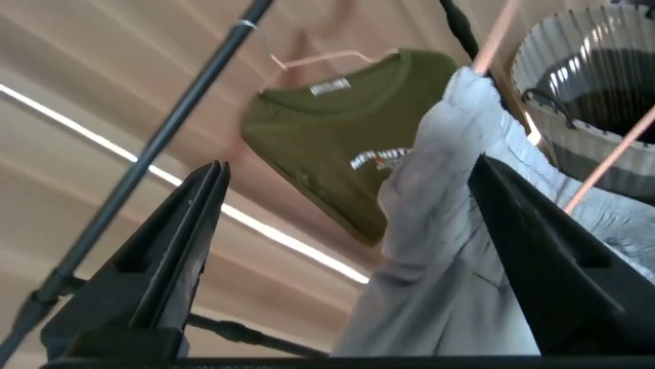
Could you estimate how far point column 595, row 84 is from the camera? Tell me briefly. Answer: Looking through the camera, point column 595, row 84 is about 101.9 centimeters away.
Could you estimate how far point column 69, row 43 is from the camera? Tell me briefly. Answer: Looking through the camera, point column 69, row 43 is about 50.0 centimeters away.
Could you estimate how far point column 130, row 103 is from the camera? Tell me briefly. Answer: Looking through the camera, point column 130, row 103 is about 56.8 centimeters away.
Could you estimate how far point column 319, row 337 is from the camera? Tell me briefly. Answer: Looking through the camera, point column 319, row 337 is about 102.4 centimeters away.
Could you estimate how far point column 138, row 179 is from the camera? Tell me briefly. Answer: Looking through the camera, point column 138, row 179 is about 44.3 centimeters away.
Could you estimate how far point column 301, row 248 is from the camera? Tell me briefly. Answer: Looking through the camera, point column 301, row 248 is about 83.9 centimeters away.
